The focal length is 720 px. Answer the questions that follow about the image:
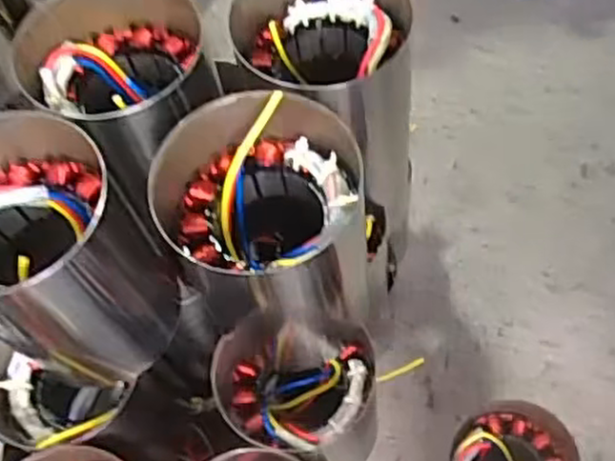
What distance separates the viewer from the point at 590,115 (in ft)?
2.565

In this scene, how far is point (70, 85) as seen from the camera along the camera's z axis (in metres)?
0.391

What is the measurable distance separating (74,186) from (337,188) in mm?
129

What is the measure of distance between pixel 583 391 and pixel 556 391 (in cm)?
2.4

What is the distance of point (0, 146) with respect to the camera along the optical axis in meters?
0.355

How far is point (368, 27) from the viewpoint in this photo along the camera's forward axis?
1.259 ft

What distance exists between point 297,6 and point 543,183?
1.437ft

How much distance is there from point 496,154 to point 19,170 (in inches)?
20.82

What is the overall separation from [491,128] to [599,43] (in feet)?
0.611

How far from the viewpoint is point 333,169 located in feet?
1.118

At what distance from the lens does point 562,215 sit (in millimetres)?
727

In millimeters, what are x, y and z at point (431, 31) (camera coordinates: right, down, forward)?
(150, -238, 856)

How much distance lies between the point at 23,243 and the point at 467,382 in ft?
1.365

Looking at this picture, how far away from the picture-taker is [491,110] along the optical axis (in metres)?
0.794

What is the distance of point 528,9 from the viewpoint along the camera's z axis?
870 mm

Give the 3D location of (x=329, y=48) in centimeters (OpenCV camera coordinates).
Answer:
(1.4, -10.4, 41.1)

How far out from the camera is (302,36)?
405 mm

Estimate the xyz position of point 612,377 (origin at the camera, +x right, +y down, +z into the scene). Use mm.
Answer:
(278, 134, 631)
